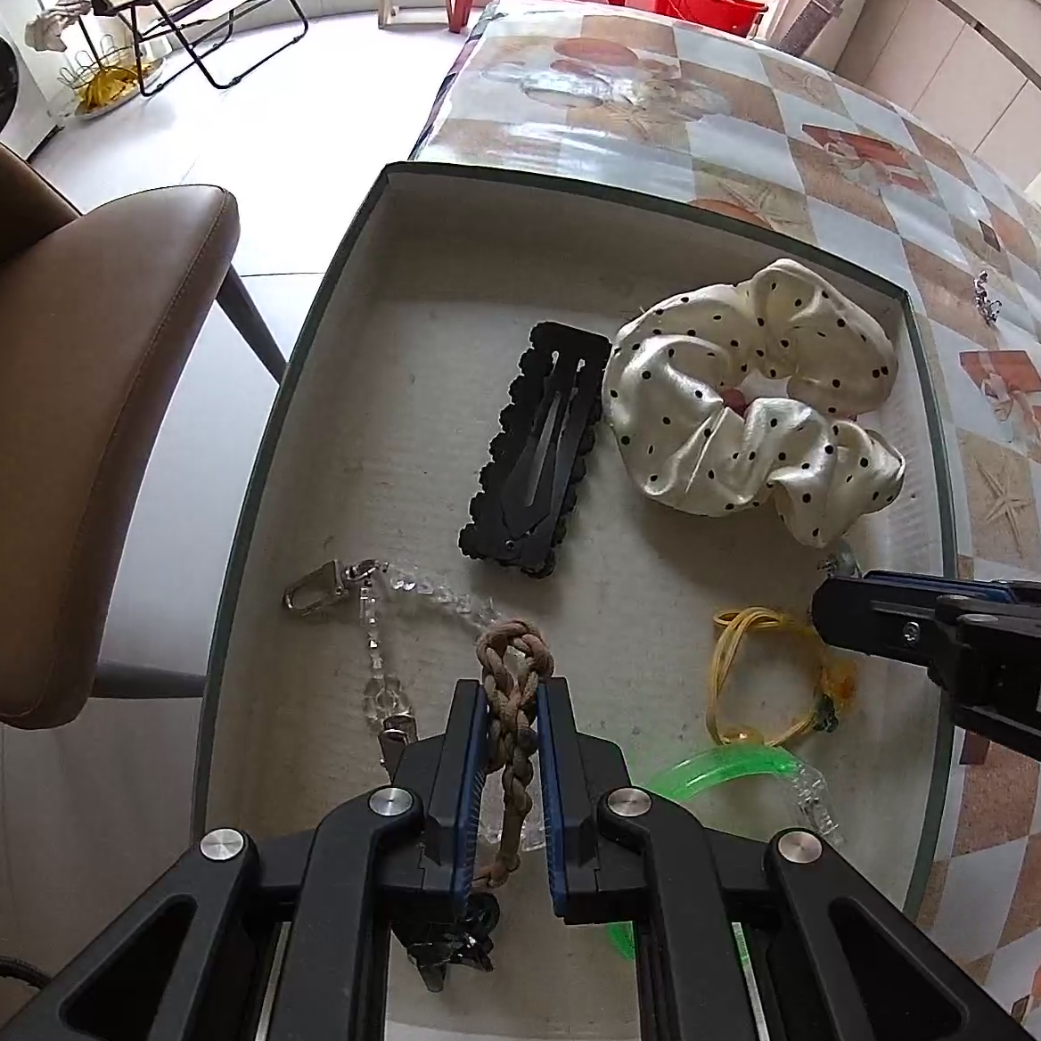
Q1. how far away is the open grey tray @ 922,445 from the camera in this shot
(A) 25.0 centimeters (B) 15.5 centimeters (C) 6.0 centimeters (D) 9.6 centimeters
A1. B

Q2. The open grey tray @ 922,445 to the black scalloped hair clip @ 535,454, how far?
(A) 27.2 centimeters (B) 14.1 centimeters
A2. B

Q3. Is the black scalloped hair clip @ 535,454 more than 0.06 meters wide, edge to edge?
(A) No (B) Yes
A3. A

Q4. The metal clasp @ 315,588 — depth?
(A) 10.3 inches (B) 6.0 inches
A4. B

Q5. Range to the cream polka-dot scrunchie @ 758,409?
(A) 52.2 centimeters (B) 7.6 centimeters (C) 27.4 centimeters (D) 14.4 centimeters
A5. D

